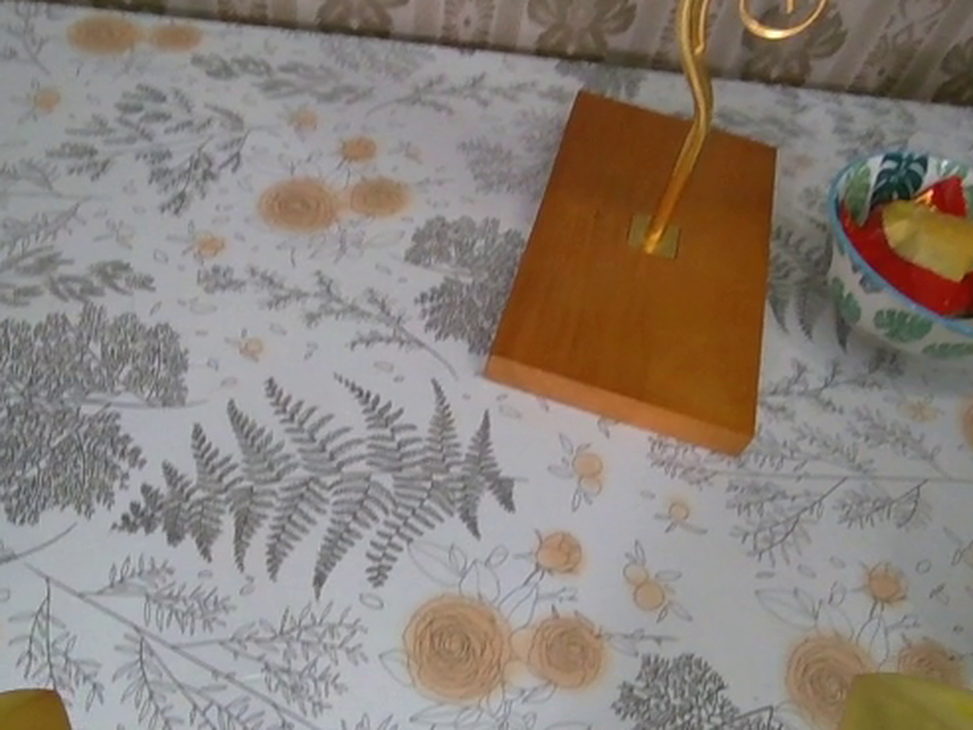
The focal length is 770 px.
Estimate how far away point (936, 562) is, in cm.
32.9
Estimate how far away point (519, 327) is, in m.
0.348
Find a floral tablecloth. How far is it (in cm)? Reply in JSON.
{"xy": [97, 359], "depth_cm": 33.4}
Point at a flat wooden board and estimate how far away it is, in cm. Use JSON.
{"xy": [641, 270], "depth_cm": 37.7}
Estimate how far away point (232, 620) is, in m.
0.281
